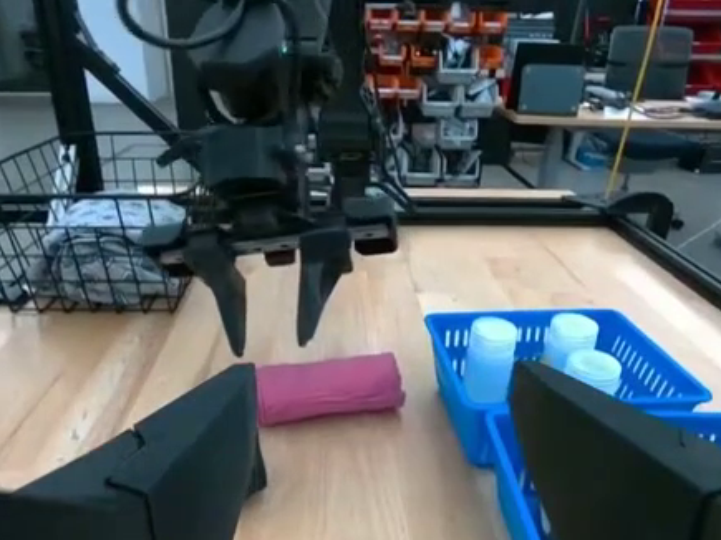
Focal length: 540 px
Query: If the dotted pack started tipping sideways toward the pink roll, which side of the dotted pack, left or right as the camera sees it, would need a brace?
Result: right
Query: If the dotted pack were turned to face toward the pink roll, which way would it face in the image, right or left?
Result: right
